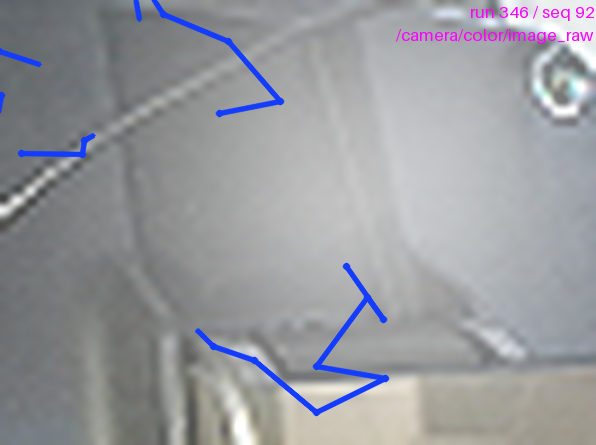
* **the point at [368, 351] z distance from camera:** 399 millimetres.
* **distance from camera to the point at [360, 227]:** 567 millimetres.
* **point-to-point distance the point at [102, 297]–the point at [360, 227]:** 210 millimetres.
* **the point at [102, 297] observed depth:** 422 millimetres.
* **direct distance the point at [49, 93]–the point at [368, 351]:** 232 millimetres.
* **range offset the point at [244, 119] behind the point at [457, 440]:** 287 millimetres.
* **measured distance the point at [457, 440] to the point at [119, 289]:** 218 millimetres.
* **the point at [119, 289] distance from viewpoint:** 428 millimetres.
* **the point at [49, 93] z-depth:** 455 millimetres.
